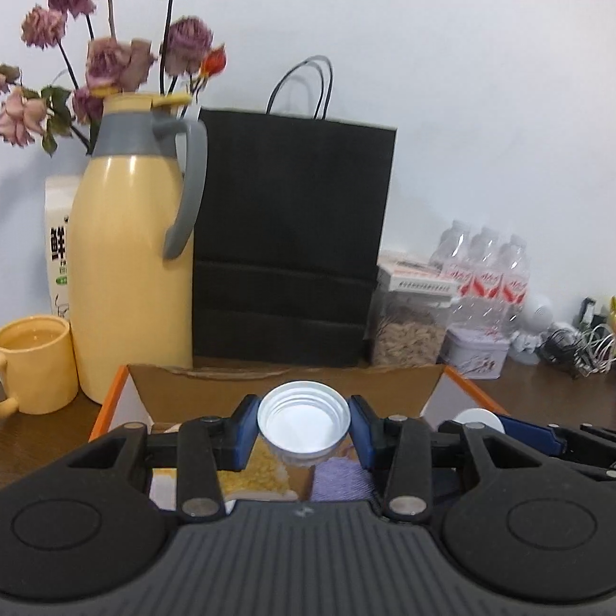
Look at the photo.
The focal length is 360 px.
Operator: Which way should the snack jar slide to reach the farther side edge of the photo, right or left?
Robot: left
Operator: Relative to the yellow thermos, does the snack jar belong to the background or the foreground of the shot?
Robot: the background
Operator: Does the snack jar come before or after the image centre in a right-to-left scan?
Robot: before
Operator: Which would a lidar pulse from the camera bounce back from sooner: the white threaded jar lid or the snack jar?
Robot: the white threaded jar lid
Operator: Hit the yellow mug from its left side, as seen in the image: would it move toward the picture's middle?
Robot: yes
